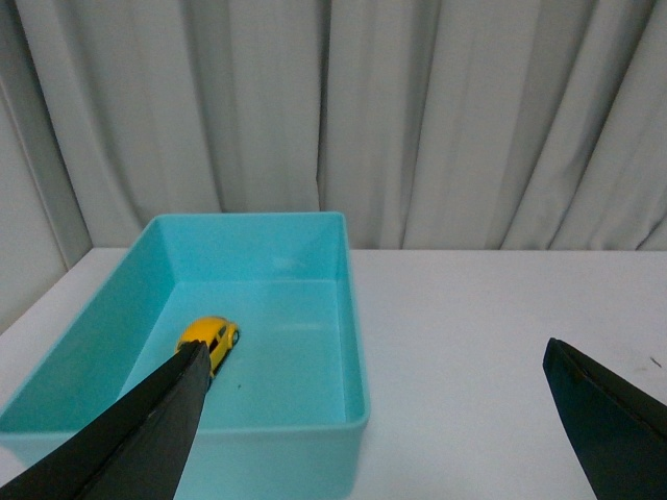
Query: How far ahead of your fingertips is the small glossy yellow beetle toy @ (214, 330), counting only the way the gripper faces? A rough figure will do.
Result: Roughly 24cm.
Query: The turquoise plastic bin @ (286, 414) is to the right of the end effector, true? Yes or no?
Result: no
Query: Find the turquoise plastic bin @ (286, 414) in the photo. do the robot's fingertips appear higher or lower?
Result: The robot's fingertips are higher in the photo.
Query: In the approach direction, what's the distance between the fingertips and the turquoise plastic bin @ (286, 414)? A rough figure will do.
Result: Looks like 18cm.
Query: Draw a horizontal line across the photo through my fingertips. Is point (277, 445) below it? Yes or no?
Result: Yes.
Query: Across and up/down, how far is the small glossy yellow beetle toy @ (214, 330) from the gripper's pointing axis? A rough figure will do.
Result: To center the small glossy yellow beetle toy @ (214, 330) on the tool axis, the gripper moves 13cm left and 20cm down.
